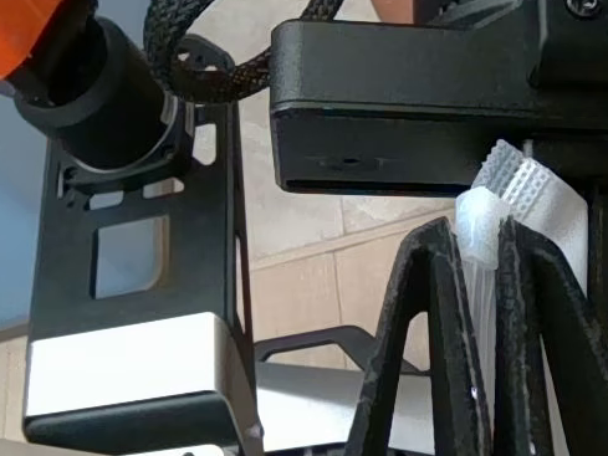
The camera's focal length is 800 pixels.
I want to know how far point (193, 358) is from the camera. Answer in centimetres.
52.1 cm.
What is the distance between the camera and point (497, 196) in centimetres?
12.8 cm.
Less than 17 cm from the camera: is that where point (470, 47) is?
Yes.
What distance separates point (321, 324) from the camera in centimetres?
123.8 cm.
